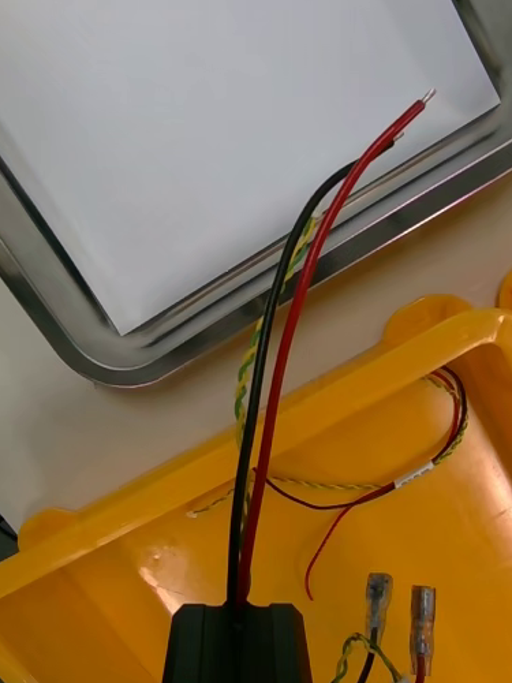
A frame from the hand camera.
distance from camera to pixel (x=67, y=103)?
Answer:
253 mm
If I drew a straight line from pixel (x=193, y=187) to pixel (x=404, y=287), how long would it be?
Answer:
116 mm
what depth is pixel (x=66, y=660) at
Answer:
290 mm
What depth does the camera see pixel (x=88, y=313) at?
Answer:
270 mm
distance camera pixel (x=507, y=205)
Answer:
264 mm
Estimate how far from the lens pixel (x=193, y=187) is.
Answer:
262 mm
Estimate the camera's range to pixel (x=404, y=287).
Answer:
275 mm
